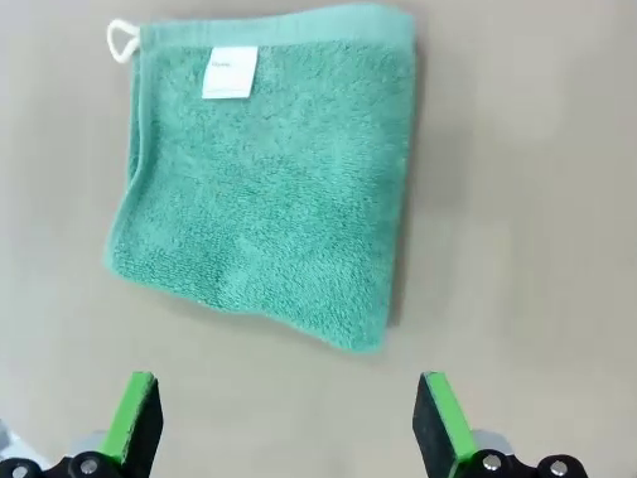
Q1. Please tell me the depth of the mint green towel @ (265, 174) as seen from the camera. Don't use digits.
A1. twenty-four centimetres

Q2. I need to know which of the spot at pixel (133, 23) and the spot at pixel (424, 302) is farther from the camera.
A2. the spot at pixel (133, 23)

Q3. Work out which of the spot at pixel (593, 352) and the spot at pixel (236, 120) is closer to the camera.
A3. the spot at pixel (593, 352)

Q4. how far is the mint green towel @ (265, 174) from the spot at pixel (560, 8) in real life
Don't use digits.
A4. eighteen centimetres

